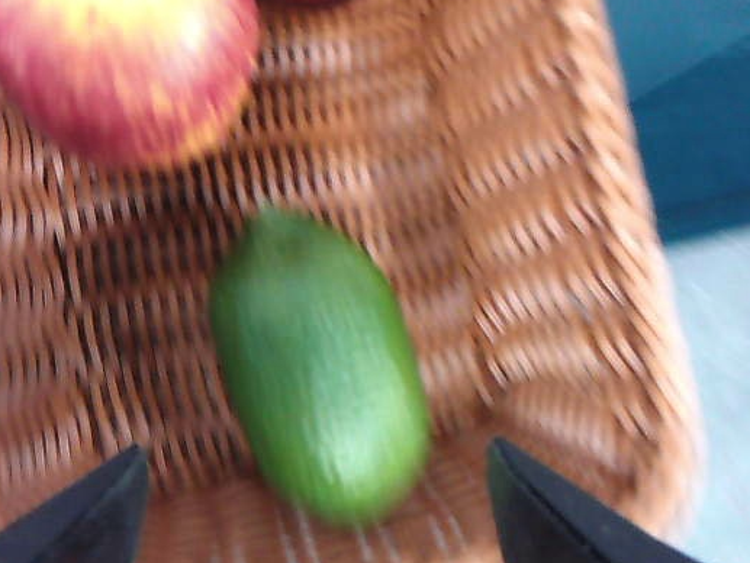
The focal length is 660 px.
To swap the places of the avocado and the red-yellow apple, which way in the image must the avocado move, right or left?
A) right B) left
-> B
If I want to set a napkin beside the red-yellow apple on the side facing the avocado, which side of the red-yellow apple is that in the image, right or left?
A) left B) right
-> B
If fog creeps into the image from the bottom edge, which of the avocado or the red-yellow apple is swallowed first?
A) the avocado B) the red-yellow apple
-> A
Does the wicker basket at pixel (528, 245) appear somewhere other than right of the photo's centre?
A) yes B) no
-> B
